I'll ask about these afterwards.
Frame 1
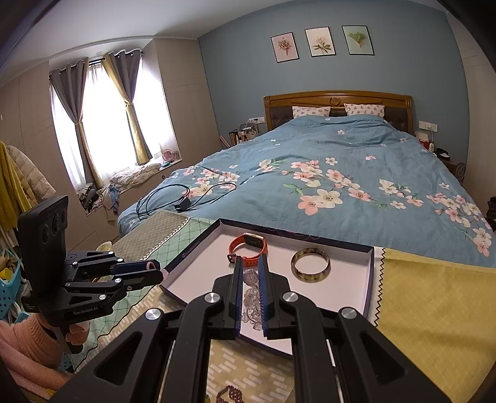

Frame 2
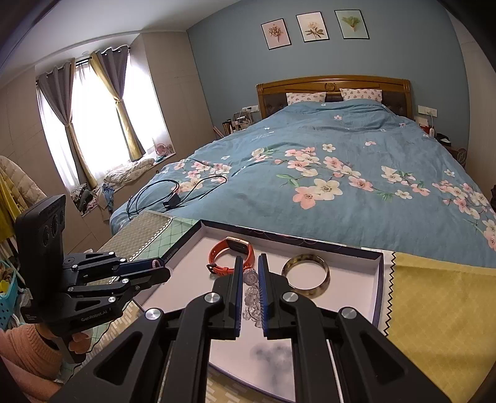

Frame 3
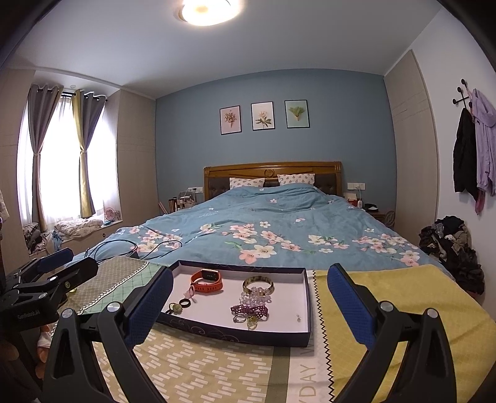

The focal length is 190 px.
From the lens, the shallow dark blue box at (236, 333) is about 21.9 centimeters away.
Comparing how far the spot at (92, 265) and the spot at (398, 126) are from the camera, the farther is the spot at (398, 126).
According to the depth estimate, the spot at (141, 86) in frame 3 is 200.7 centimeters from the camera.
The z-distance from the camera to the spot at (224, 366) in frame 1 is 16.9 centimeters.
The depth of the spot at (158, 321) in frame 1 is 6.1 centimeters.
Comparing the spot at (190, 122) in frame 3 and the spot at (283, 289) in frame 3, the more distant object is the spot at (190, 122) in frame 3.
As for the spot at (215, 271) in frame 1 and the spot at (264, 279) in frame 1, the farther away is the spot at (215, 271) in frame 1.
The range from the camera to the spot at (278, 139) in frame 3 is 229.3 centimeters.
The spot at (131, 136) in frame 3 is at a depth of 220.3 centimeters.
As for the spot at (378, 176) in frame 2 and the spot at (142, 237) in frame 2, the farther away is the spot at (378, 176) in frame 2.
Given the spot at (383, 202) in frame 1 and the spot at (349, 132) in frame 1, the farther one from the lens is the spot at (349, 132) in frame 1.
